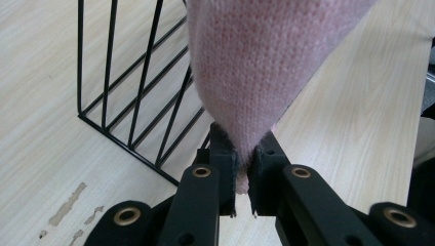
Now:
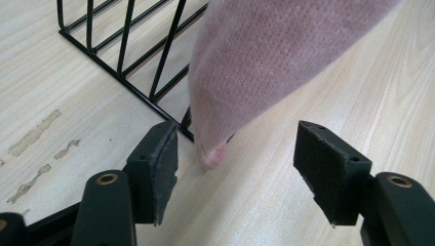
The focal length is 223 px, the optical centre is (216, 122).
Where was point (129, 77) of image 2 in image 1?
[136, 148]
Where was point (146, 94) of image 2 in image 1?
[152, 160]
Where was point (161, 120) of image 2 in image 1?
[166, 182]
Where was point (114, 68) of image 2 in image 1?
[124, 140]
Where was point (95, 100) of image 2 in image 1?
[112, 171]
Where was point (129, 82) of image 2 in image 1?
[137, 152]
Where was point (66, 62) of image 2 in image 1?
[85, 140]
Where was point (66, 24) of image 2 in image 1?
[83, 107]
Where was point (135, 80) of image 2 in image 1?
[142, 150]
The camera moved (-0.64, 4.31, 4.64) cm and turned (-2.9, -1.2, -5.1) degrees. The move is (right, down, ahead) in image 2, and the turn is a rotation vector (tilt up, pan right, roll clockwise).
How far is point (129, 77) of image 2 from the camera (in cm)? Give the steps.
Same point in image 1: (136, 148)
Lens distortion: small
With the camera's turn undone = (136, 148) rotated by (2.9, 1.2, 5.1) degrees = (140, 130)
Disparity in y = 130 - 77 = 53 px
Pixels from centre = 130 - 122 = 8 px
Depth = (focal length × move down - pixels from centre × move ahead) / disparity = (223 × 4.31 - 8 × 4.64) / 53 = (961.13 - 37.12) / 53 = 924.01 / 53 = 17.4 cm
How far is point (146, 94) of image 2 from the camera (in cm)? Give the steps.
Same point in image 1: (152, 160)
Lens distortion: small
With the camera's turn undone = (152, 160) rotated by (2.9, 1.2, 5.1) degrees = (155, 143)
Disparity in y = 143 - 94 = 49 px
Pixels from centre = 143 - 122 = 21 px
Depth = (focal length × move down - pixels from centre × move ahead) / disparity = (223 × 4.31 - 21 × 4.64) / 49 = (961.13 - 97.44) / 49 = 863.69 / 49 = 17.6 cm
